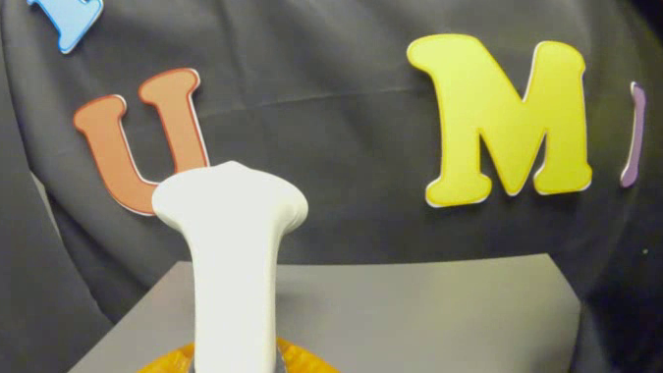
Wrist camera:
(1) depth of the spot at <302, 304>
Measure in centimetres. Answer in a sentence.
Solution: The spot at <302, 304> appears at a camera distance of 28.3 cm.
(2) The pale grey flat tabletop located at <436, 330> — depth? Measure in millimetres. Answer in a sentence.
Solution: The z-distance from the camera to the pale grey flat tabletop located at <436, 330> is 233 mm.
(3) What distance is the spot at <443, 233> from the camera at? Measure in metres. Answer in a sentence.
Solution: The spot at <443, 233> is at a depth of 0.549 m.
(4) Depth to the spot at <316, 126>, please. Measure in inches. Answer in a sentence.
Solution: The z-distance from the camera to the spot at <316, 126> is 19.9 in.
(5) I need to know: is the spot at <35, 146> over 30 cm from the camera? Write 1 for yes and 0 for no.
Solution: 1
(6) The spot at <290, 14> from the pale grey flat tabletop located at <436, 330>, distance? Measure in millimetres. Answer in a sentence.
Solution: The distance of the spot at <290, 14> from the pale grey flat tabletop located at <436, 330> is about 515 mm.
